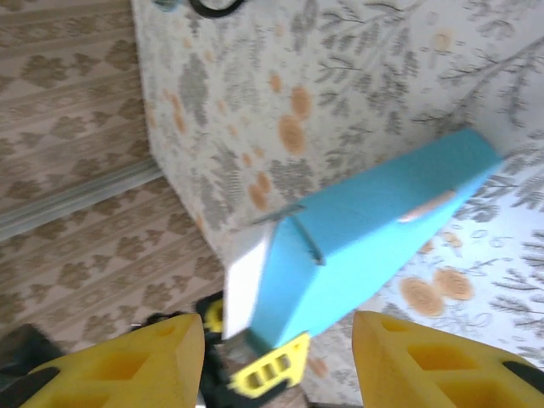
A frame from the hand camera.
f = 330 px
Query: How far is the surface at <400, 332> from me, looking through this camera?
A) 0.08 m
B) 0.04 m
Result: A)
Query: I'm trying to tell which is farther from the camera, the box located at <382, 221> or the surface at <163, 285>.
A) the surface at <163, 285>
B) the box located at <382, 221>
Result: A)
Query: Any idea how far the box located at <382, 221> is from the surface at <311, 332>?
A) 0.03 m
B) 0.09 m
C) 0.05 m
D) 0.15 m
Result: D)
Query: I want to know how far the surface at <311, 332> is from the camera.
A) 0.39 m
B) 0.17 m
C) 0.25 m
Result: C)
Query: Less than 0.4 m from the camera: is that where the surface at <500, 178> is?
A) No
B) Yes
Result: B)
